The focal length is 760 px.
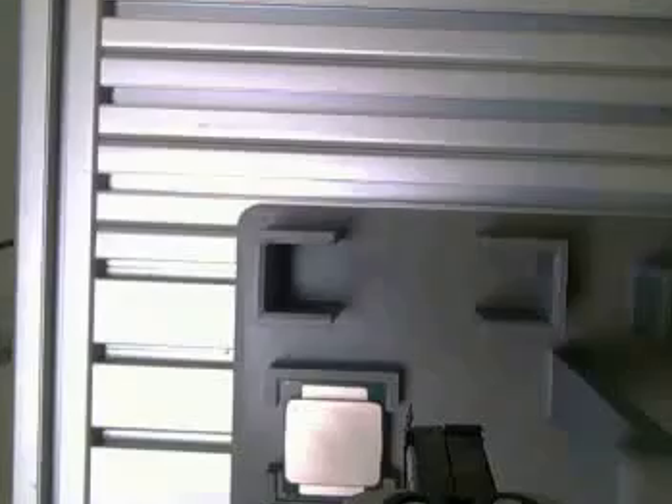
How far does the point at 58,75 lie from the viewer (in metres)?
0.357

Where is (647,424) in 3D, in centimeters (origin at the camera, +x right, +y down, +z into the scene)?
(9.5, 5.2, 22.7)

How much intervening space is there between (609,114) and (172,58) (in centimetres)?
20.1

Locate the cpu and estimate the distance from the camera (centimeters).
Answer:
(334, 441), 33.5 centimeters

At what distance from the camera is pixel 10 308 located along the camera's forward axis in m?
1.281

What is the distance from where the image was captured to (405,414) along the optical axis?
344mm

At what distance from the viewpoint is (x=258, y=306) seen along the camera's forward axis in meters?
0.310

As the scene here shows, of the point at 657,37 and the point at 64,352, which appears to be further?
the point at 64,352

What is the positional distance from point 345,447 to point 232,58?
0.181 meters

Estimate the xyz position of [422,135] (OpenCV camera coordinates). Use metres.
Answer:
(0.040, -0.053, 0.344)

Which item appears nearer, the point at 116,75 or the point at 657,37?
the point at 657,37

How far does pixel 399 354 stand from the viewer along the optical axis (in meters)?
0.344

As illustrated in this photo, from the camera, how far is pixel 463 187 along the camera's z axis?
345 millimetres

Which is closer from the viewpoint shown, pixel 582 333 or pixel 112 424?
pixel 582 333

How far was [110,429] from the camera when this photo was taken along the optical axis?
0.369 m

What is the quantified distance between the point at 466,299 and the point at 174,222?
0.455 feet

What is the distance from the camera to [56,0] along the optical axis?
35.4 centimetres

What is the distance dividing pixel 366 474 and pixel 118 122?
0.194 metres
